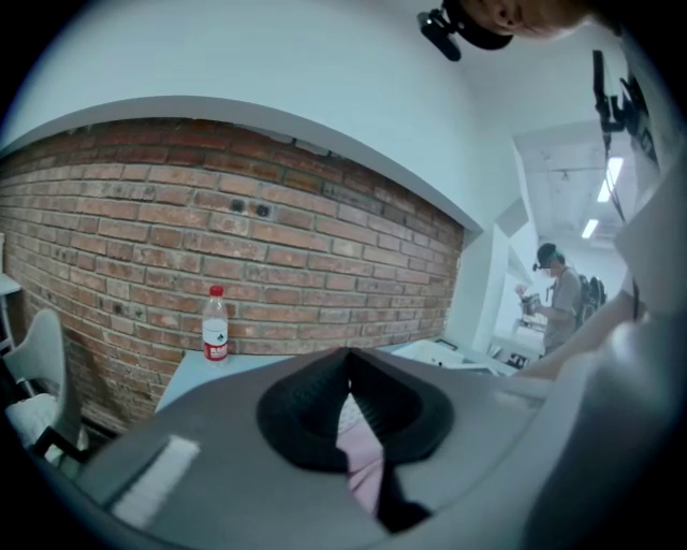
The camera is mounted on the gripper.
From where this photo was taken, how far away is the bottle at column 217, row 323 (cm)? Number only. 32.6
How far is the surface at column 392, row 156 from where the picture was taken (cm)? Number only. 41.3
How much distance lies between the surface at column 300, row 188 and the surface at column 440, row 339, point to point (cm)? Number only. 97.9
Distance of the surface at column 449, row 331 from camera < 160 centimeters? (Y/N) Y.
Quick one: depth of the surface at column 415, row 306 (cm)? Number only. 74.1
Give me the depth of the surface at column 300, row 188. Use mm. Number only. 450
